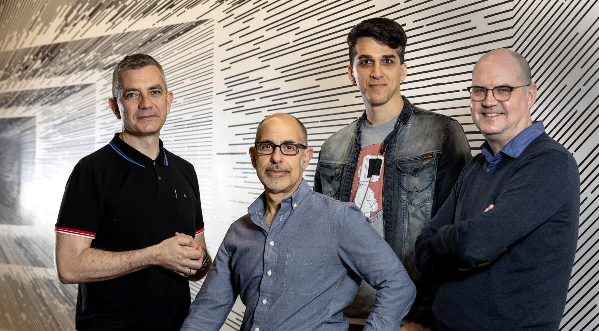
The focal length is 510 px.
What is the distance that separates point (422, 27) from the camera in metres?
2.60

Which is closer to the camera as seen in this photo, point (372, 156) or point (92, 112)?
point (372, 156)

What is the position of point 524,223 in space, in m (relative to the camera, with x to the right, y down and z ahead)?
(0.62, 0.16, 1.41)

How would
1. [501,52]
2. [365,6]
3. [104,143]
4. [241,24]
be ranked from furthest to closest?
[104,143]
[241,24]
[365,6]
[501,52]

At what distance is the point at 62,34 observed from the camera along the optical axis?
537 centimetres

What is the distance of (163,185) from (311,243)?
87 centimetres

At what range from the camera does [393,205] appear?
6.80 feet

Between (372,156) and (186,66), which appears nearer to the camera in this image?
(372,156)

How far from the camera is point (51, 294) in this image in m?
5.32

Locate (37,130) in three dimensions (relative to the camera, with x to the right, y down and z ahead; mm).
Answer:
(-2937, -391, 5723)

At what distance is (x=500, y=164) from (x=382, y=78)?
69cm

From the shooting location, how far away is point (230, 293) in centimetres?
193

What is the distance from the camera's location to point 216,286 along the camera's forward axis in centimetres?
191

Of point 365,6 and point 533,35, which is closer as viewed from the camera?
point 533,35

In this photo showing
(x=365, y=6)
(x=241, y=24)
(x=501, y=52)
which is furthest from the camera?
(x=241, y=24)

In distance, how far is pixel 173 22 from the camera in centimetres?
436

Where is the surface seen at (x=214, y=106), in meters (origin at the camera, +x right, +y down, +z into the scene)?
(-0.67, -0.47, 4.05)

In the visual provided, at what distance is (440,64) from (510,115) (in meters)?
0.99

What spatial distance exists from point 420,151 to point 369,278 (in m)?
0.65

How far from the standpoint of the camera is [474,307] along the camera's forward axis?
61.0 inches

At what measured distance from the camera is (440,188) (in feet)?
6.70

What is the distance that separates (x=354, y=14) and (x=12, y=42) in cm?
466

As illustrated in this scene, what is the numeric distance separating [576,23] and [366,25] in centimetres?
83
